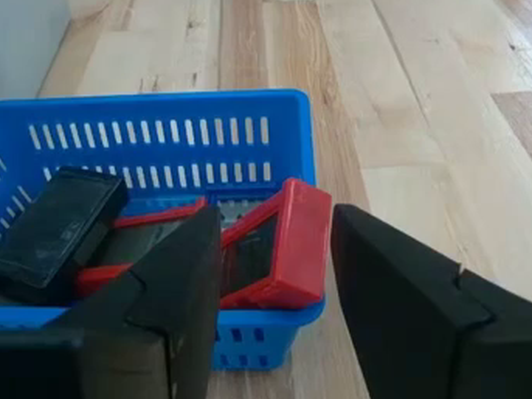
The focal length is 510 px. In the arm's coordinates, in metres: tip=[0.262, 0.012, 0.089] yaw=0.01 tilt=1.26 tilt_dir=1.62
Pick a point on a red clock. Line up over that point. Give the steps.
Red clock: at (283, 244)
Spot straight below the gripper: (291, 340)
Error right in the picture ≈ 0.000 m
Error up in the picture ≈ 0.020 m
Picture right, in the arm's axes = (cos(yaw), sin(yaw)) = (cos(0.01), sin(0.01)) = (1.000, 0.010)
Picture up, in the arm's axes = (-sin(yaw), cos(yaw)) = (-0.010, 1.000)
Move = error right × picture right + error up × picture up = 0.000 × (1.000, 0.010) + 0.020 × (-0.010, 1.000) = (0.000, 0.020) m
Goal = tip + move = (0.262, 0.012) + (0.000, 0.020) = (0.262, 0.032) m
Length of the move = √(0.000² + 0.020²) = 0.02000 m
Lined up before the move (within 0.02 m)? 0.02000 ≥ 0.02, so no
